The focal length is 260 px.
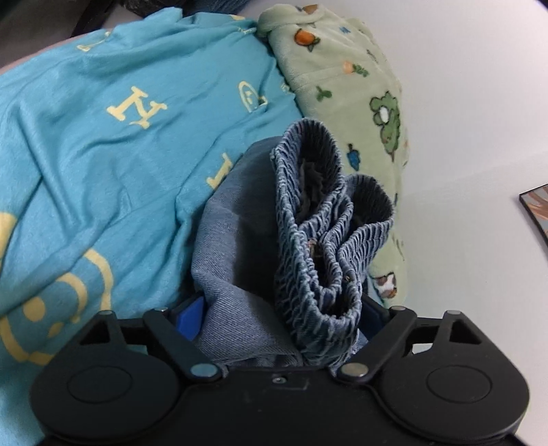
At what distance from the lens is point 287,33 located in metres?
0.399

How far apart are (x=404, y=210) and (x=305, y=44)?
102.6 centimetres

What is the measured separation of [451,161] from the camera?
3.486 ft

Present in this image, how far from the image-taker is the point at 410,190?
1248mm

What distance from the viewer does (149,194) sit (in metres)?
0.161

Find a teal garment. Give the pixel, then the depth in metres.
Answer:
[113,144], 0.141 metres

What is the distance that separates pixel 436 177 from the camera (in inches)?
45.26

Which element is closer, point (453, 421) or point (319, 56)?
point (453, 421)

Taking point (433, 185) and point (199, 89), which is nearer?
point (199, 89)

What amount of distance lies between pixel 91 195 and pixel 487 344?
0.198 metres

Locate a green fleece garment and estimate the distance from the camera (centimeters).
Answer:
(353,86), 49.3 centimeters

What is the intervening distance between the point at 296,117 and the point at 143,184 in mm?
375

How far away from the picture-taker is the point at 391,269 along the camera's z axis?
62.5 centimetres

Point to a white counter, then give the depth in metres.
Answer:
[462, 120], 0.900 metres

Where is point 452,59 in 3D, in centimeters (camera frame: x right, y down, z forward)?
(75.4, -76.5, 72.1)

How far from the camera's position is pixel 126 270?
130 millimetres

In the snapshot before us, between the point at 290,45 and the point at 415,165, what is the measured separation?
38.96 inches

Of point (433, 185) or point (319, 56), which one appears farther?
point (433, 185)

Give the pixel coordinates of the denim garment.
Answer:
[240,247]

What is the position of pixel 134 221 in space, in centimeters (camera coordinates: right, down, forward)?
(-9.3, -0.9, 14.3)

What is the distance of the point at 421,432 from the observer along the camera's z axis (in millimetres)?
35
